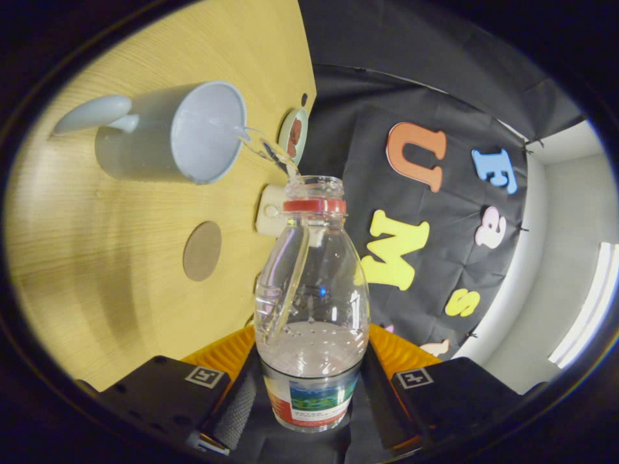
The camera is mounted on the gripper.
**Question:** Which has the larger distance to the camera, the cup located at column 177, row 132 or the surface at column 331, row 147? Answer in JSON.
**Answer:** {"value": "surface at column 331, row 147"}

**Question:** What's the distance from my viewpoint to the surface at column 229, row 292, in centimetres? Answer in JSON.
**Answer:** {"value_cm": 43}

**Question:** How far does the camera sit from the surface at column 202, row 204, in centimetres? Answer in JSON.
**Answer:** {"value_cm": 27}

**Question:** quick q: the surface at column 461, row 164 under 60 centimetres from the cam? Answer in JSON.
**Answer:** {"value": false}

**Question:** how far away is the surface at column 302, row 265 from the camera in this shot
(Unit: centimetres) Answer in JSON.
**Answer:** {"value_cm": 9}

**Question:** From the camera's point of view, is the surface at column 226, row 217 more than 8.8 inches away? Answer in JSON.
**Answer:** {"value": true}

